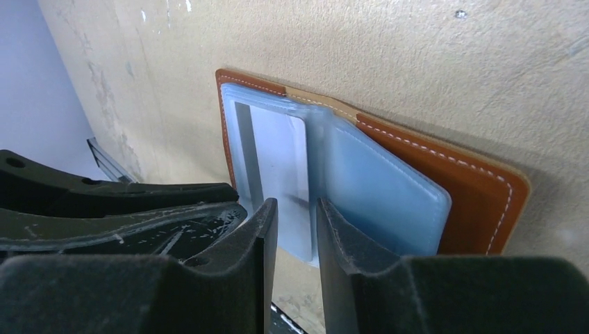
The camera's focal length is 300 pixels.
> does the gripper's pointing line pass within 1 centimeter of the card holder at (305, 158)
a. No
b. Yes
a. No
